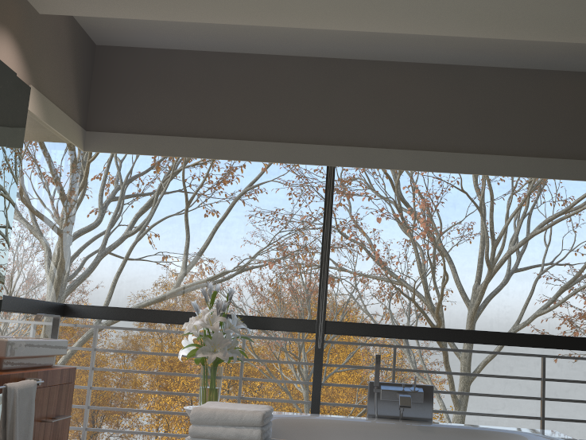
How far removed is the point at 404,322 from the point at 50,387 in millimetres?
3690

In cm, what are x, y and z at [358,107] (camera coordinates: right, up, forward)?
(48, 82, 513)

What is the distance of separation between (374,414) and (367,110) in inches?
85.2

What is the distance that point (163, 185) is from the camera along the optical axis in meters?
18.4

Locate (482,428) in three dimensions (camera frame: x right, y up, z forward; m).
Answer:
(1.10, -1.21, 4.02)

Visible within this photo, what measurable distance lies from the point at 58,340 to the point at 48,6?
1.96 metres

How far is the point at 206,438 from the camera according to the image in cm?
297

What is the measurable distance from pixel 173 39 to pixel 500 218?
3599 mm

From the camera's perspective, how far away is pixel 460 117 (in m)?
5.07

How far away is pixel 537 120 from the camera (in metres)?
5.03

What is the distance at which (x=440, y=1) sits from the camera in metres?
3.78

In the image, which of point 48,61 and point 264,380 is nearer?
point 48,61

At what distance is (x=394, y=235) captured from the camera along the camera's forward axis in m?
6.88

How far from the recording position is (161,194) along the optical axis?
58.7ft

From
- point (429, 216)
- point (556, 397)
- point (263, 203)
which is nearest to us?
point (556, 397)

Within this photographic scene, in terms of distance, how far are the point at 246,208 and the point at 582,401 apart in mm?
4397

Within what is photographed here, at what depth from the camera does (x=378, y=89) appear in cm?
514

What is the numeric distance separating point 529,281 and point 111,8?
447 cm

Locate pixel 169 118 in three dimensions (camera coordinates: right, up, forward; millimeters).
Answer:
(-896, 741, 5200)

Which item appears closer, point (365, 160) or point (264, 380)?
point (365, 160)

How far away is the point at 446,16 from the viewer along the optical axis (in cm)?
395

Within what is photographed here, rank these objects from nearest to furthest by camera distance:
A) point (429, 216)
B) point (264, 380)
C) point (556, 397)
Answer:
point (556, 397) < point (264, 380) < point (429, 216)

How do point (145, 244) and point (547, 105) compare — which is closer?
point (547, 105)
